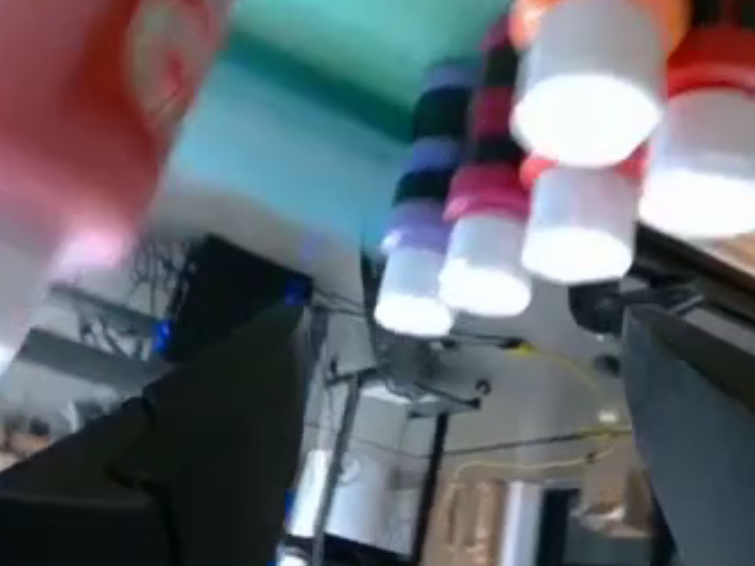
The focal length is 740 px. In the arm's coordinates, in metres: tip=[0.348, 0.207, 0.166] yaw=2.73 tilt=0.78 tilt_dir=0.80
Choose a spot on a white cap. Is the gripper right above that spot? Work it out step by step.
White cap: at (587, 103)
Where the gripper would land: (581, 37)
Offset right in the image ≈ 0.004 m
Offset up in the image ≈ -0.009 m
Image right, in the arm's axes = (cos(yaw), sin(yaw)) = (cos(2.73), sin(2.73)) = (-0.916, 0.400)
Image up, in the arm's axes = (-sin(yaw), cos(yaw)) = (-0.400, -0.916)
Move = offset right × image right + offset up × image up = 0.004 × (-0.916, 0.400) + (-0.009) × (-0.400, -0.916) = (0.000, 0.010) m
Target = tip + move = (0.348, 0.207) + (0.000, 0.010) = (0.348, 0.217) m
Distance to move = √(0.000² + 0.010²) = 0.010 m
Lined up (within 0.02 m)? 0.010 < 0.02, so yes
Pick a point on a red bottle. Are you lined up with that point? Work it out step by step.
Red bottle: at (26, 135)
Where the gripper would land: (581, 37)
Offset right in the image ≈ -0.087 m
Offset up in the image ≈ 0.000 m
Image right, in the arm's axes = (cos(yaw), sin(yaw)) = (cos(2.73), sin(2.73)) = (-0.916, 0.400)
Image up, in the arm's axes = (-sin(yaw), cos(yaw)) = (-0.400, -0.916)
Move = offset right × image right + offset up × image up = -0.087 × (-0.916, 0.400) + 0.000 × (-0.400, -0.916) = (0.080, -0.035) m
Target = tip + move = (0.348, 0.207) + (0.080, -0.035) = (0.428, 0.172) m
Distance to move = √(0.080² + (-0.035)²) = 0.087 m
Lined up (within 0.02 m)? 0.087 ≥ 0.02, so no
